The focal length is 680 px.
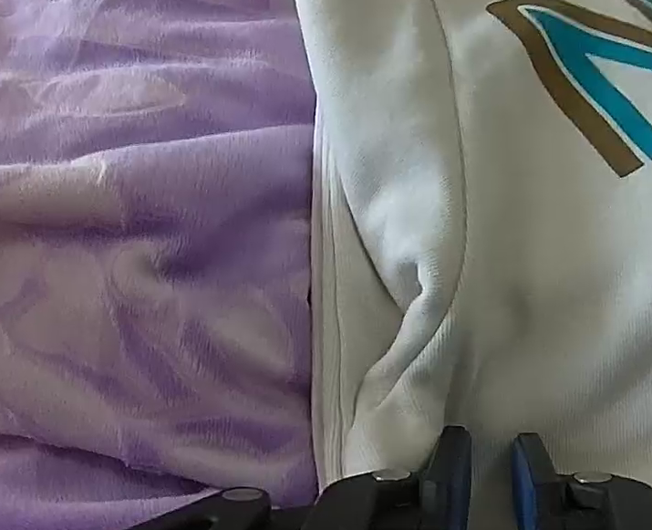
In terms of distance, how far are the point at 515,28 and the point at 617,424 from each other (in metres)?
0.117

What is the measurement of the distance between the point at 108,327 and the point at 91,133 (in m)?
0.066

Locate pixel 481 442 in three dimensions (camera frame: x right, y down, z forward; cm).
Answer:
(3.2, 3.8, 13.9)

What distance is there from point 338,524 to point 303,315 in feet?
0.256

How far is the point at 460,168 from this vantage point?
16.0 cm

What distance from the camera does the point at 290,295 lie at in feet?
0.534

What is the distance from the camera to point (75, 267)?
15.4cm

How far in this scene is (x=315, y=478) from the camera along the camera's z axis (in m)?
0.144

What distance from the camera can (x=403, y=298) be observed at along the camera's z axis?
153 millimetres

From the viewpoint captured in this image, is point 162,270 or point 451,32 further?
point 451,32

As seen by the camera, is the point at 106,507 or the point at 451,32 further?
the point at 451,32

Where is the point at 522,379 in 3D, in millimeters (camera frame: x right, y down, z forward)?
(43, 25, 143)

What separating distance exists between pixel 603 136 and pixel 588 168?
0.013 m

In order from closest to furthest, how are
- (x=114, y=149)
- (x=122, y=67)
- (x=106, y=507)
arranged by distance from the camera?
(x=106, y=507), (x=114, y=149), (x=122, y=67)

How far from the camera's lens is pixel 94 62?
8.40 inches

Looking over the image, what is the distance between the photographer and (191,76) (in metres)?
0.203

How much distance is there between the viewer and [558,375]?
0.467 ft

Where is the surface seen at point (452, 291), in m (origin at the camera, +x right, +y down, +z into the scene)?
(0.027, 0.006, 0.145)

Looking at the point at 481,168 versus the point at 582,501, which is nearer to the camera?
the point at 582,501

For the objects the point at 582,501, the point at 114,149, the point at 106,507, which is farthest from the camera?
the point at 114,149

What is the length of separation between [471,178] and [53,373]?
106 millimetres

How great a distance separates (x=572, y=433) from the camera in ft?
0.458

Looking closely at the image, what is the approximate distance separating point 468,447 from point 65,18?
0.208 m
